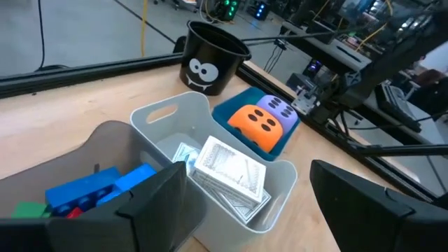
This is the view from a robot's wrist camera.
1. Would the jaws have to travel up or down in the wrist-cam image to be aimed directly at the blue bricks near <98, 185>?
down
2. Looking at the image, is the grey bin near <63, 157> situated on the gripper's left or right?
left
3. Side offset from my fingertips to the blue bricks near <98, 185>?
135 millimeters to the left
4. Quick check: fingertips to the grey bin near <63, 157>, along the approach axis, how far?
93 millimeters
